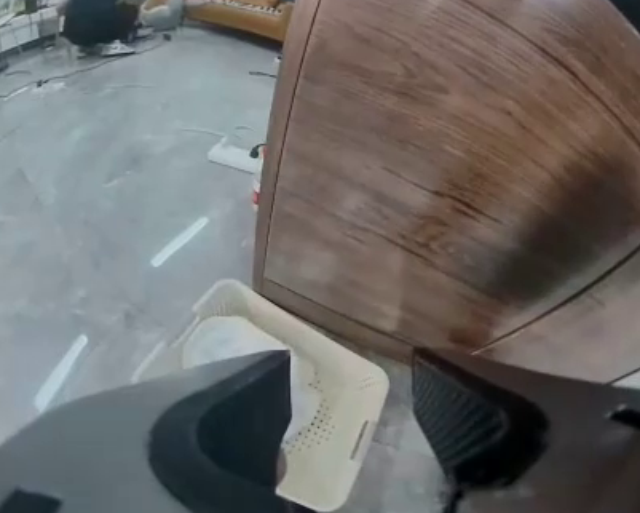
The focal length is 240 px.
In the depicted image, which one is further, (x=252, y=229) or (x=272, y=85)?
(x=272, y=85)

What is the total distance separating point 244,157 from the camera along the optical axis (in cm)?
89.8

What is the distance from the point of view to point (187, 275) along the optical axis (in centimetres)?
60.2

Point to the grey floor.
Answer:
(27, 235)

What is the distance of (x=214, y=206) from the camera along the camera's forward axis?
75.1cm

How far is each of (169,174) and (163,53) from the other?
5.741 feet

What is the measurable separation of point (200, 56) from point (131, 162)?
1.581 m

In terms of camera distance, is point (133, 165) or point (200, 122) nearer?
point (133, 165)

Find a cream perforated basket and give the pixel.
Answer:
[329, 433]

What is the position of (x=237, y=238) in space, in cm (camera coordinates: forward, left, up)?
(70.6, 24.7, 4.9)

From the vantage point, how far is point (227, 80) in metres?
1.367

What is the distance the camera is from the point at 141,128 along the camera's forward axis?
0.874 meters

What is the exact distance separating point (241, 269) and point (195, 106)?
1.023 meters

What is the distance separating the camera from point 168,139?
0.878 metres

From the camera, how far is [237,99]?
1225 mm

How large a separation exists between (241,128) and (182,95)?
0.503 meters

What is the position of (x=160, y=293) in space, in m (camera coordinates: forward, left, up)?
(0.556, 0.396, -0.096)

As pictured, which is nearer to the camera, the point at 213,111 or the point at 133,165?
the point at 133,165

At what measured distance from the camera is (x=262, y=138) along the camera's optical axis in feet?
3.439
